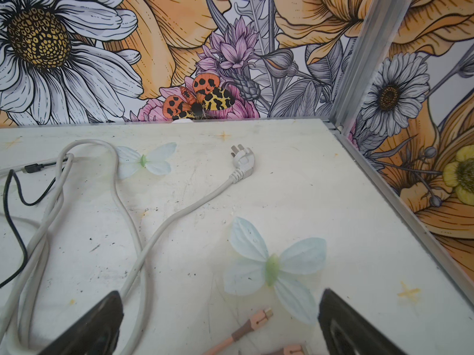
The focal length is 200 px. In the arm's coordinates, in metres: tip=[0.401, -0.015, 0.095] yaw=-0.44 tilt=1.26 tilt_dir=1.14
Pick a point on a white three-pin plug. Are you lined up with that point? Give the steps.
White three-pin plug: at (241, 158)
Spot straight below the gripper: (220, 343)
Gap right in the image ~ 0.031 m
Gap up in the image ~ 0.195 m
Image right, in the arm's axes = (cos(yaw), sin(yaw)) = (cos(-0.44), sin(-0.44)) = (0.905, -0.426)
Image up, in the arm's axes = (-sin(yaw), cos(yaw)) = (0.426, 0.905)
Move = gap right * image right + gap up * image up = 0.031 * (0.905, -0.426) + 0.195 * (0.426, 0.905) = (0.111, 0.163) m
Goal = tip + move = (0.401, -0.015) + (0.111, 0.163) = (0.512, 0.148) m
Distance to move = sqrt(0.111**2 + 0.163**2) = 0.197 m
Lined up (within 0.02 m)? 0.197 >= 0.02, so no
